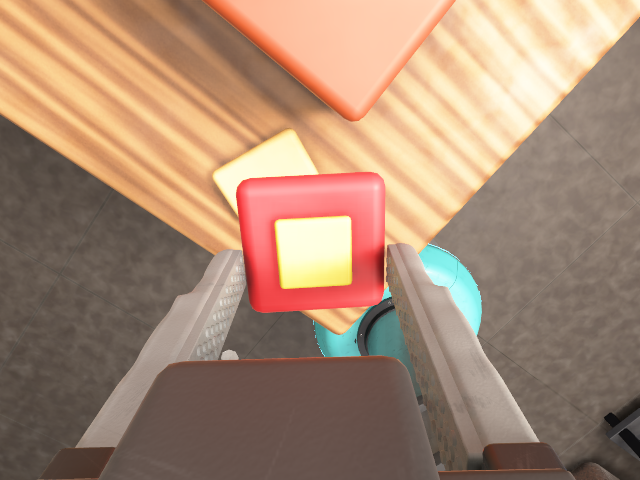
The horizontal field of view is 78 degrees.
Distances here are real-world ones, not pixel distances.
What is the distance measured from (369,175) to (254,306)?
7.4cm

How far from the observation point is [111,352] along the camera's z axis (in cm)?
126.7

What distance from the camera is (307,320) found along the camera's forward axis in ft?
4.105

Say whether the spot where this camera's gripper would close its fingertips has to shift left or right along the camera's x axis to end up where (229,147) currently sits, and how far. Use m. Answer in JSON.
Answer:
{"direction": "left", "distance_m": 0.073}

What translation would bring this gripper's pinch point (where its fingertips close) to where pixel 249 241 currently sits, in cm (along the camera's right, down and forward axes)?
(-2.6, -1.0, -0.9)

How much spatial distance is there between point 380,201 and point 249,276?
0.062 metres

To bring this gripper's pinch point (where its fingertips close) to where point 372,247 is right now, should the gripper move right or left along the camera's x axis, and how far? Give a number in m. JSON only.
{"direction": "right", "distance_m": 0.023}

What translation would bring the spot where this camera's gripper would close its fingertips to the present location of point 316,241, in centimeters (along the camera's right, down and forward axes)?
(0.1, -1.0, -1.3)

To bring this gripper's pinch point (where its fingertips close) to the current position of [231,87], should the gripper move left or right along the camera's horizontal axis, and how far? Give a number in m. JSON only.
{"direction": "left", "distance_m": 0.068}

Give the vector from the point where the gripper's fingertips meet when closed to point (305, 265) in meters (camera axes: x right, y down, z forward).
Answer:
(-0.004, 0.000, -0.009)

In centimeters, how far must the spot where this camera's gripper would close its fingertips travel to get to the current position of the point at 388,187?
19.8

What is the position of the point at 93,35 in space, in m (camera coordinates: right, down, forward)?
(-0.170, -0.154, 0.298)

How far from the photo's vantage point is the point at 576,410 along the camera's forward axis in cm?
142.5

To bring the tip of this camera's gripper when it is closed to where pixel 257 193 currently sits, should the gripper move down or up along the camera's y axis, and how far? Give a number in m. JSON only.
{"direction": "up", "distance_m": 0.028}

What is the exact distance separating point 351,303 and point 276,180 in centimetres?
6.2

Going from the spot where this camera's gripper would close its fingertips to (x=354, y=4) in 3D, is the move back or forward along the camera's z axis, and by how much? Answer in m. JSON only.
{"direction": "forward", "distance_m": 0.030}

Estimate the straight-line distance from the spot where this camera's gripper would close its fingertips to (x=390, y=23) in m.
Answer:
0.131

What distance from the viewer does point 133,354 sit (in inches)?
50.12

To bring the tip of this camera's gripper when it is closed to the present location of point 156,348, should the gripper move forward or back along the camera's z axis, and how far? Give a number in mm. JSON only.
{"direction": "back", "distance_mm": 64}

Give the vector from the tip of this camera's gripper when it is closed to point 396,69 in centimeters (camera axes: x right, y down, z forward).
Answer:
(4.3, -10.2, 4.4)
